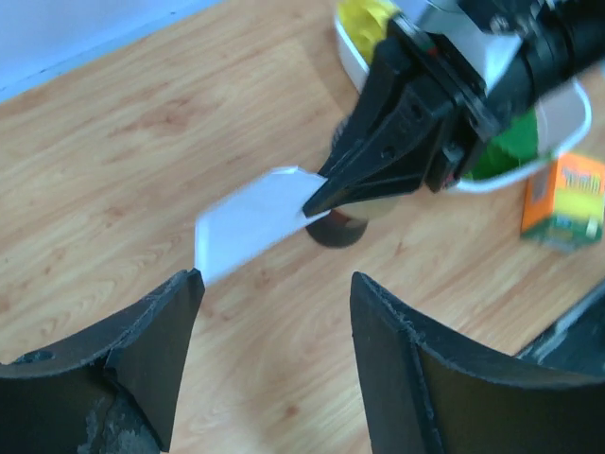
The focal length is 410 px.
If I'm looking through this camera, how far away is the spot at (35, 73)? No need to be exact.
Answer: 60 cm
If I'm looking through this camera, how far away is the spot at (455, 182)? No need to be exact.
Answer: 26 cm
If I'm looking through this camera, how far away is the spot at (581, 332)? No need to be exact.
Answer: 59 cm
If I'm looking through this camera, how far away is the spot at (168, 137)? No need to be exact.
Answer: 59 cm
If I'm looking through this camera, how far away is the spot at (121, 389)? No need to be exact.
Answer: 8 cm
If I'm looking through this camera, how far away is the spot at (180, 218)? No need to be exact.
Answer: 56 cm
